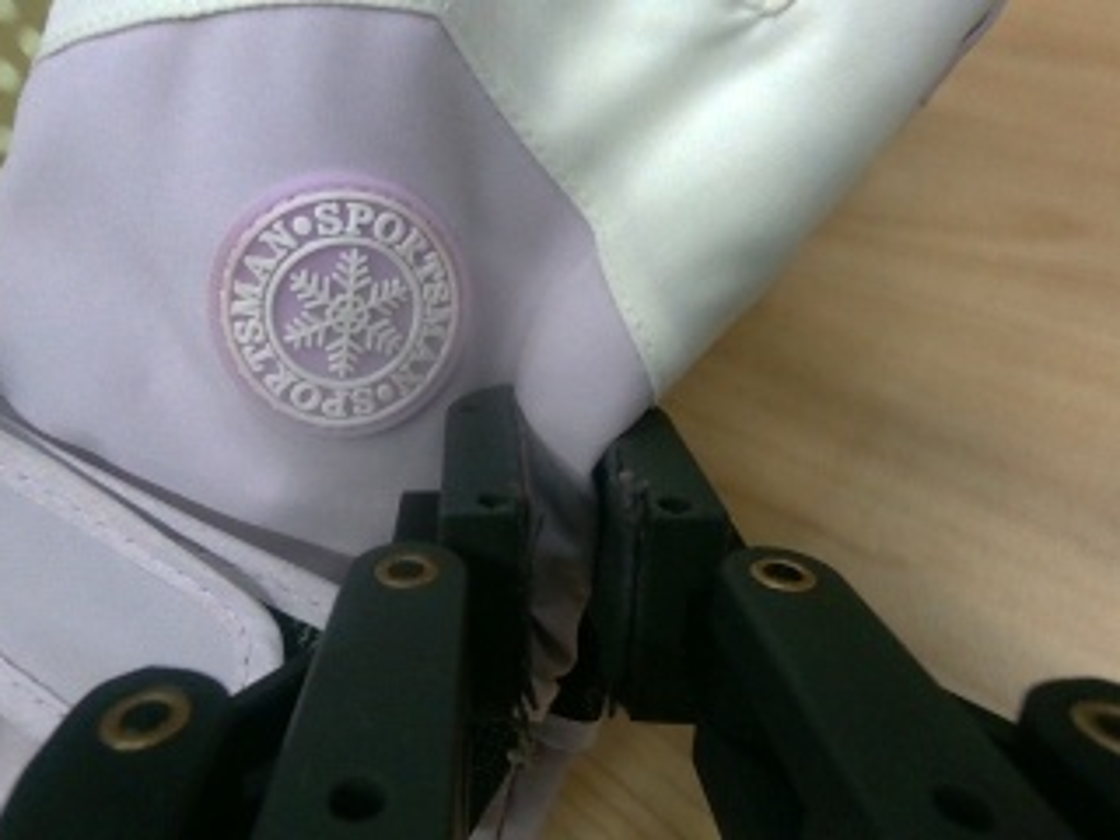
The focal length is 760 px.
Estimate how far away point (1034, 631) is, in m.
0.14
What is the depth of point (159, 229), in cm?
8.8
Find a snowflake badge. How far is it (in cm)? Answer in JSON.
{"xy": [337, 313], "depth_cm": 9.1}
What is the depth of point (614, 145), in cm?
9.0
